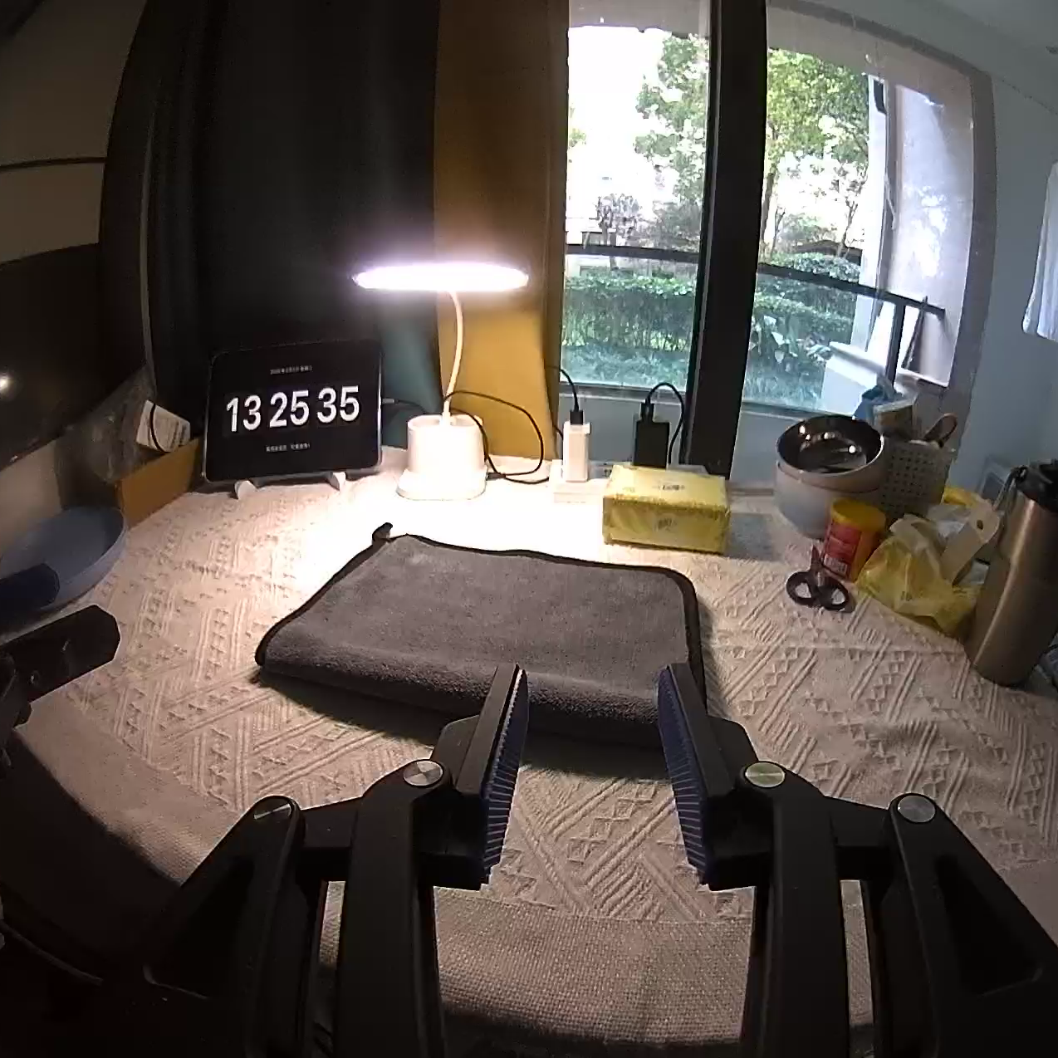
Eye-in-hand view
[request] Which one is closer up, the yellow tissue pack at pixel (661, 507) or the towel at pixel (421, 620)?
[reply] the towel
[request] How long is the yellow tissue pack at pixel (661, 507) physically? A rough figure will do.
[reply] About 12 centimeters, I think.
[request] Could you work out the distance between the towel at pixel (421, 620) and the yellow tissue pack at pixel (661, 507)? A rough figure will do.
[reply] They're about 24 centimeters apart.
